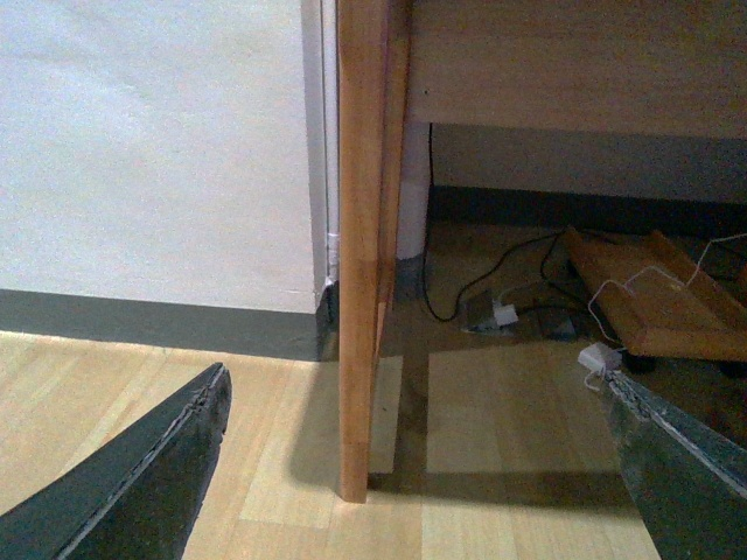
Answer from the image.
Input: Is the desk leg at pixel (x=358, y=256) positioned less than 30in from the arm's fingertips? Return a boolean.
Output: true
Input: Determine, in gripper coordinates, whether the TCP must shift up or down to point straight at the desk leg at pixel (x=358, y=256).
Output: down
